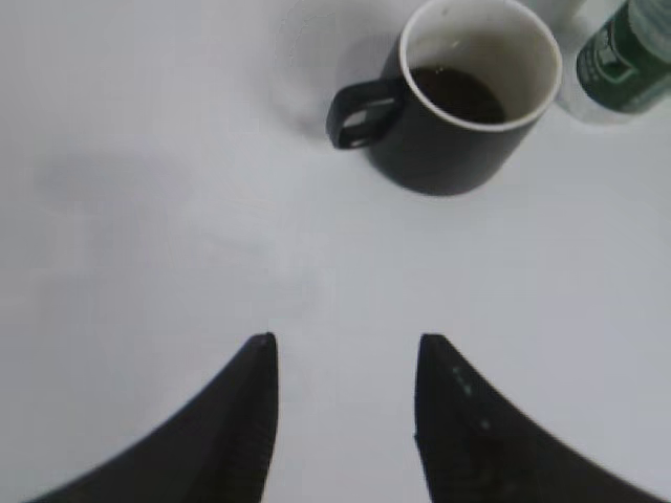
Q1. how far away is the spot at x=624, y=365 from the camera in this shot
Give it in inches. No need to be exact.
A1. about 12 in

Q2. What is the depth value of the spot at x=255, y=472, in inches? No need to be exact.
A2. about 4 in

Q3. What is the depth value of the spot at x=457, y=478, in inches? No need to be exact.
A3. about 3 in

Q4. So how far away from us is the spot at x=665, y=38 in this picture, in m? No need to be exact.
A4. about 0.26 m

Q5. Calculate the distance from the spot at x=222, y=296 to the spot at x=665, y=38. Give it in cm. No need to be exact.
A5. about 26 cm

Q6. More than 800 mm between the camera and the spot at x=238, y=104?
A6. no

